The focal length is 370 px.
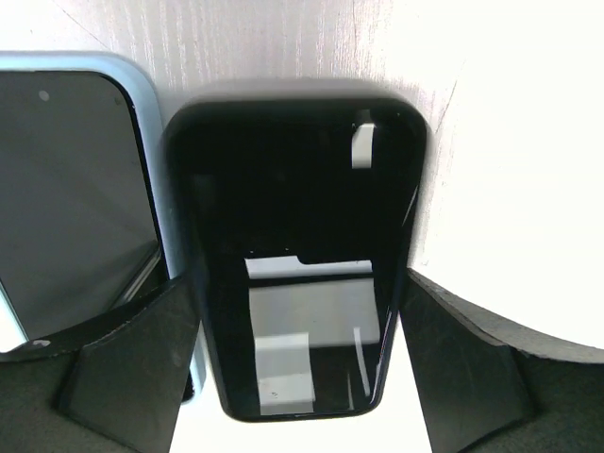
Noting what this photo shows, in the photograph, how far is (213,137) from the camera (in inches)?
4.08

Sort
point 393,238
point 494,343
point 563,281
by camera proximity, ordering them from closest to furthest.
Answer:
point 494,343 < point 393,238 < point 563,281

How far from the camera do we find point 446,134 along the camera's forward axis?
116mm

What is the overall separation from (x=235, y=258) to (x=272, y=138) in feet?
0.138

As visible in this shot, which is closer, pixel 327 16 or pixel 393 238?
pixel 327 16

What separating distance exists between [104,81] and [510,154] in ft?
0.410

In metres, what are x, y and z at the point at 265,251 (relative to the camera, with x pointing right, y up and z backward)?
(-0.013, -0.006, -0.122)

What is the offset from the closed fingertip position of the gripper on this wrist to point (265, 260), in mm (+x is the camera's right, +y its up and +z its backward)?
(-11, 8, 26)

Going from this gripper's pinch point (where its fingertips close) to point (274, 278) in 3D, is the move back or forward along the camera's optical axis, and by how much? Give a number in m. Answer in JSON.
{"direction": "back", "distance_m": 0.021}

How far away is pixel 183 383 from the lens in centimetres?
12.3

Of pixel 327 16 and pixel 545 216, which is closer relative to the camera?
pixel 327 16

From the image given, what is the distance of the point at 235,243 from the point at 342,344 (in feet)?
0.205

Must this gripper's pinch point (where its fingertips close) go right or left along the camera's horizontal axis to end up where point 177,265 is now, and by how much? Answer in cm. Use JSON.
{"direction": "left", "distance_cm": 4.4}

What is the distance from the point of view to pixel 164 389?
10.7 centimetres

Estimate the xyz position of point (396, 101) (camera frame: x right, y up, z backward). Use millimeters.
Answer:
(27, 38, -107)

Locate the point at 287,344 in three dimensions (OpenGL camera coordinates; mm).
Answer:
(-7, -44, -146)

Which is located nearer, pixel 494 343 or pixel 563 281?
pixel 494 343

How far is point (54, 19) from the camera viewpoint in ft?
0.338

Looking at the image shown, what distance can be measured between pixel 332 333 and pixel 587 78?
0.117m

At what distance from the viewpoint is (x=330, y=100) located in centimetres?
10.4

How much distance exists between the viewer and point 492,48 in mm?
104

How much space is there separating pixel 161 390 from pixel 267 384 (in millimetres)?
62

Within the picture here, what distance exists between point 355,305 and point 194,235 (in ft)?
0.206

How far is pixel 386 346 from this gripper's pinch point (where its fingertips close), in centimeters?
4.6

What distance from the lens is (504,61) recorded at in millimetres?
106

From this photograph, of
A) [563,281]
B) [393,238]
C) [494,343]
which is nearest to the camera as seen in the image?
[494,343]

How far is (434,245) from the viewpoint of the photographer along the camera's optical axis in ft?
0.449
